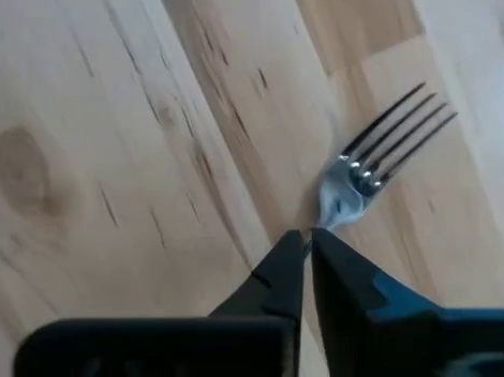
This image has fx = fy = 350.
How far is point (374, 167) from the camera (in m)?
0.136
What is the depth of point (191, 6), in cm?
12.2
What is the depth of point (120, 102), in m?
0.120
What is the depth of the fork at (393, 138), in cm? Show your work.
Physical span ≈ 6.8 cm
Edges: (319, 218), (435, 94)
Span in the image = √((435 - 319)² + (218 - 94)²) = 170 px
Depth = focal length · physical span / span in the image = 350 · 6.8 / 170 = 14.0 cm
